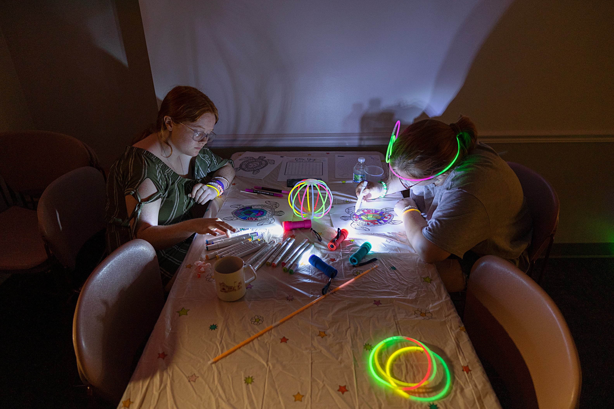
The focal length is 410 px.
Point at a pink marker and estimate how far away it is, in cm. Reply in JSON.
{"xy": [263, 192], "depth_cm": 135.9}
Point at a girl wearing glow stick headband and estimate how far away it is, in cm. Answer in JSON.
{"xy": [454, 197], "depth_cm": 102.9}
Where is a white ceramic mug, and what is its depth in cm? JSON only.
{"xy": [231, 278], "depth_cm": 85.1}
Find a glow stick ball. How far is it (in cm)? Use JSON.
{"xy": [310, 199], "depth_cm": 133.1}
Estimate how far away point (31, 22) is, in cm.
173.7
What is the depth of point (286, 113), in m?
1.748
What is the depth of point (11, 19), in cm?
173.0
